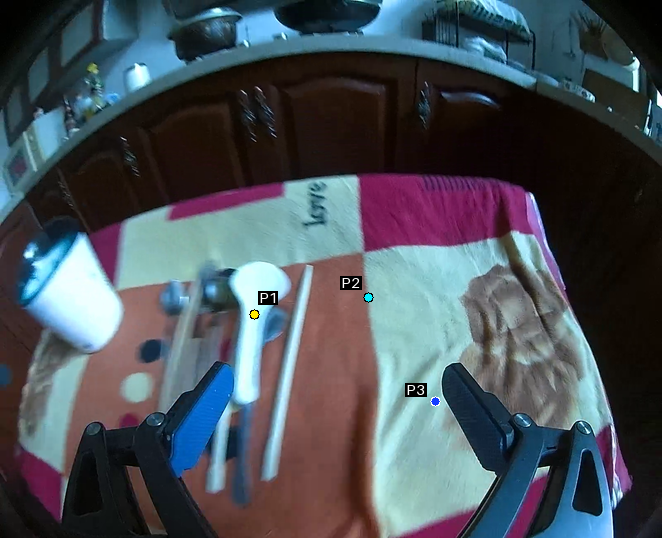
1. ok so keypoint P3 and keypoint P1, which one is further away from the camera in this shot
Keypoint P1.
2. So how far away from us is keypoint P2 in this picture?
9.4 inches.
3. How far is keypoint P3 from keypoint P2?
4.5 inches.
